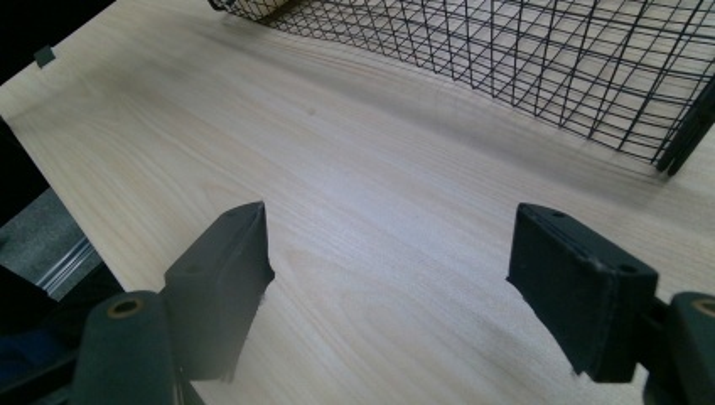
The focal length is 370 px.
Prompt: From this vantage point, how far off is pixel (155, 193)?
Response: about 0.236 m

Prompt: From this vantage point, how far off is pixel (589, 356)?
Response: about 0.072 m

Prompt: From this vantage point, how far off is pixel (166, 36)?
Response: about 0.359 m

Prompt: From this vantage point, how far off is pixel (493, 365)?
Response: about 0.134 m

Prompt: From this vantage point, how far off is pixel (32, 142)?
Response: about 0.320 m

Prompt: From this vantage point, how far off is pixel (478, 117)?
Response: about 0.197 m

